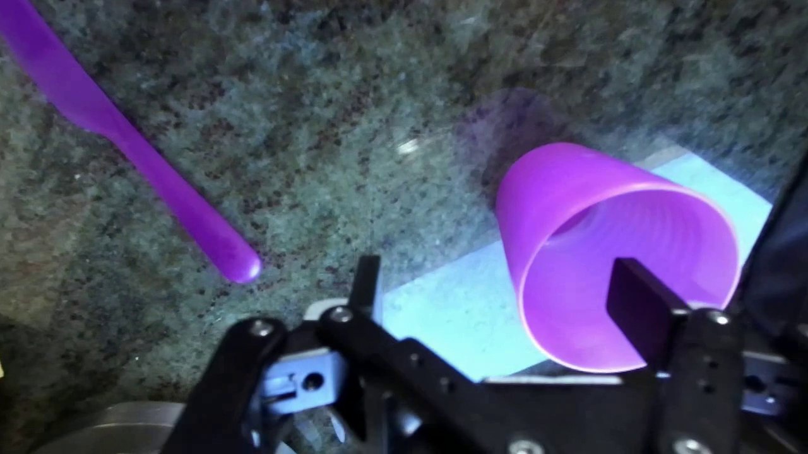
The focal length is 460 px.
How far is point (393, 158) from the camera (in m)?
0.22
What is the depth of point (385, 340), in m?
0.10
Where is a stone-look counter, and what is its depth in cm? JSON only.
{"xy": [353, 126], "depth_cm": 21.4}
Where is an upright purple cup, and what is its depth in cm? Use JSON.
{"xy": [549, 202], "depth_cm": 16.4}
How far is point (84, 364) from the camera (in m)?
0.27
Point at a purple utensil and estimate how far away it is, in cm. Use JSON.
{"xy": [158, 174], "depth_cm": 21.7}
